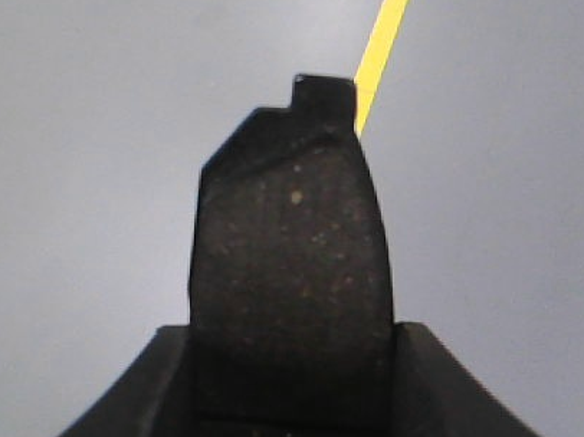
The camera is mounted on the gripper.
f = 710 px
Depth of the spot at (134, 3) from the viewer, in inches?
Roughly 63.6in from the viewpoint.

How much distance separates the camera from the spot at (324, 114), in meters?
I'd say 0.123m.

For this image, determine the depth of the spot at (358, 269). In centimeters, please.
It's 12.0cm away.

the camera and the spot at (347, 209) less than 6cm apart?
No.

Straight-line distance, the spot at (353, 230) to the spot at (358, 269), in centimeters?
0.7cm or so.

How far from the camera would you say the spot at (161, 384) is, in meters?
I'd say 0.098m.

